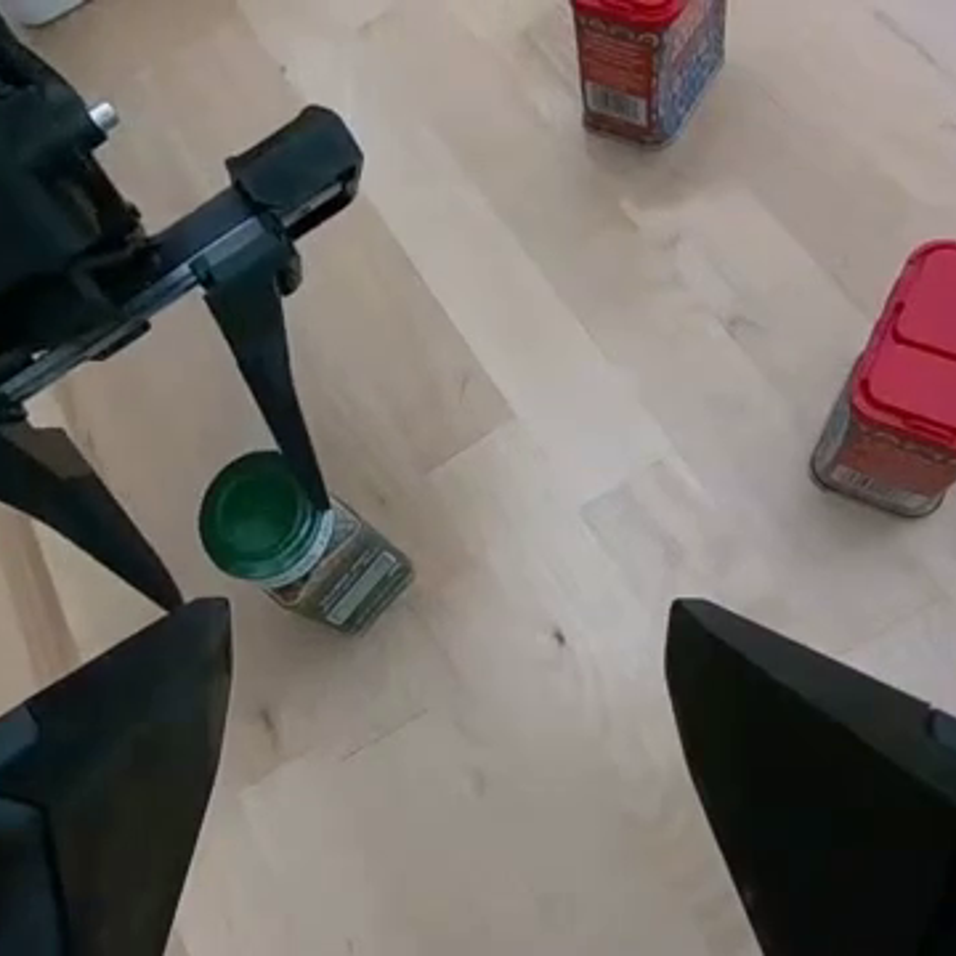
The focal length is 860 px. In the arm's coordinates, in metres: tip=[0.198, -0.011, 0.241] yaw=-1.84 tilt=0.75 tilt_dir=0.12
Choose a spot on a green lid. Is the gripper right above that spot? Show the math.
Green lid: pixel (261, 519)
Where the gripper would land: (612, 721)
Error right in the picture: about -0.098 m
Error up in the picture: about 0.060 m
Picture right, in the arm's axes = (cos(yaw), sin(yaw)) = (cos(-1.84), sin(-1.84)) = (-0.266, -0.964)
Picture up, in the arm's axes = (-sin(yaw), cos(yaw)) = (0.964, -0.266)
Move = error right * picture right + error up * picture up = -0.098 * (-0.266, -0.964) + 0.060 * (0.964, -0.266) = (0.084, 0.079) m
New position = tip + move = (0.198, -0.011) + (0.084, 0.079) = (0.282, 0.068) m
Length of the move = sqrt(0.084^2 + 0.079^2) = 0.115 m
Lined up (within 0.02 m)? 0.115 >= 0.02, so no
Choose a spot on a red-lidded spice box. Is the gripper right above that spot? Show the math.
Red-lidded spice box: pixel (952, 373)
Where the gripper would land: (612, 721)
Error right in the picture: about 0.115 m
Error up in the picture: about 0.096 m
Picture right, in the arm's axes = (cos(yaw), sin(yaw)) = (cos(-1.84), sin(-1.84)) = (-0.266, -0.964)
Picture up, in the arm's axes = (-sin(yaw), cos(yaw)) = (0.964, -0.266)
Move = error right * picture right + error up * picture up = 0.115 * (-0.266, -0.964) + 0.096 * (0.964, -0.266) = (0.062, -0.136) m
New position = tip + move = (0.198, -0.011) + (0.062, -0.136) = (0.260, -0.147) m
Length of the move = sqrt(0.062^2 + (-0.136)^2) = 0.149 m
Lined up (within 0.02 m)? 0.149 >= 0.02, so no
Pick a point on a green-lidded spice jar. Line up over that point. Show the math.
Green-lidded spice jar: pixel (314, 556)
Where the gripper would land: (612, 721)
Error right in the picture: about -0.082 m
Error up in the picture: about 0.050 m
Picture right, in the arm's axes = (cos(yaw), sin(yaw)) = (cos(-1.84), sin(-1.84)) = (-0.266, -0.964)
Picture up, in the arm's axes = (-sin(yaw), cos(yaw)) = (0.964, -0.266)
Move = error right * picture right + error up * picture up = -0.082 * (-0.266, -0.964) + 0.050 * (0.964, -0.266) = (0.070, 0.066) m
New position = tip + move = (0.198, -0.011) + (0.070, 0.066) = (0.268, 0.055) m
Length of the move = sqrt(0.070^2 + 0.066^2) = 0.096 m
Lined up to begin with (within 0.02 m)? 0.096 >= 0.02, so no
